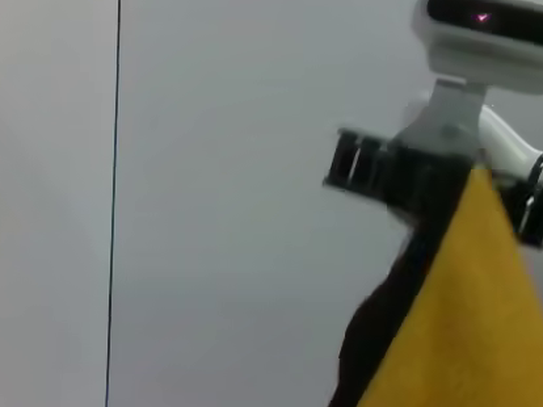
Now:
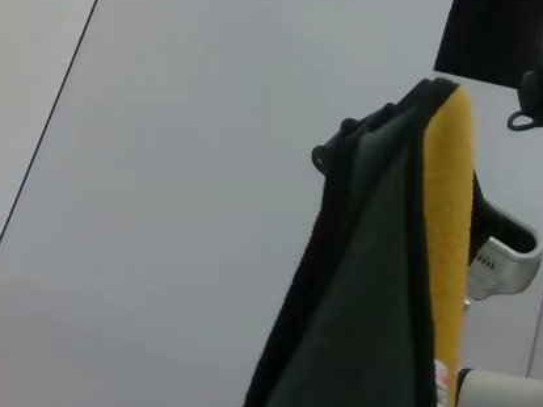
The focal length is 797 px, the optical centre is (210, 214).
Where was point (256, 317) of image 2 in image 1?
[368, 248]
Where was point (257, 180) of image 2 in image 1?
[329, 119]
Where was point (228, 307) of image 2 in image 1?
[340, 248]
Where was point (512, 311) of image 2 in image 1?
out of view
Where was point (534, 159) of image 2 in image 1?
out of view
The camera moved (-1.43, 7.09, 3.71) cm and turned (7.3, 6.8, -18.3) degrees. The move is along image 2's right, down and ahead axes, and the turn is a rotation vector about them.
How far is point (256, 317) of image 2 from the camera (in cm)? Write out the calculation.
In image 1: (368, 248)
Lens distortion: small
Corrected for the turn = (368, 248) rotated by (-7.3, -6.8, 18.3) degrees = (240, 381)
Disparity in y = 381 - 317 = 64 px
Pixels from centre = 381 - 214 = 167 px
Depth = (focal length · move down - pixels from centre · move ahead) / disparity = (797 · 7.09 - 167 · 3.71) / 64 = (5650.73 - 619.57) / 64 = 5031.16 / 64 = 78.6 cm
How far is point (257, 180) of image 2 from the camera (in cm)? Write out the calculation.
In image 1: (329, 119)
Lens distortion: small
Corrected for the turn = (329, 119) rotated by (-7.3, -6.8, 18.3) degrees = (242, 246)
Disparity in y = 246 - 180 = 66 px
Pixels from centre = 246 - 214 = 32 px
Depth = (focal length · move down - pixels from centre · move ahead) / disparity = (797 · 7.09 - 32 · 3.71) / 66 = (5650.73 - 118.72) / 66 = 5532.01 / 66 = 83.8 cm
